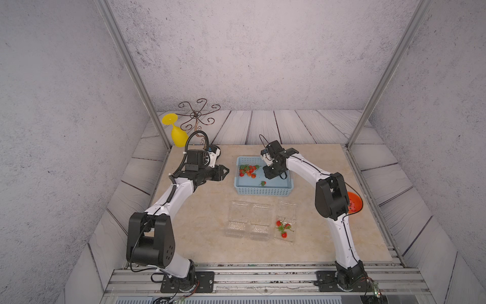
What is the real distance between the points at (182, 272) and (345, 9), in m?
1.12
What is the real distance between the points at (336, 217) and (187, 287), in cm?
56.9
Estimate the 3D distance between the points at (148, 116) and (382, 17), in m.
1.17
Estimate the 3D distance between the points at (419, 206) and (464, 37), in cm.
59.5
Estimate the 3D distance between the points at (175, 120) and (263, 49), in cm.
51.5
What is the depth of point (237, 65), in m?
0.90
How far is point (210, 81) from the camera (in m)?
0.95
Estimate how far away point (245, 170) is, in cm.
108.4
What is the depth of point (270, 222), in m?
0.90
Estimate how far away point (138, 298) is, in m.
0.72
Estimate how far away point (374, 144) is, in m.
1.04
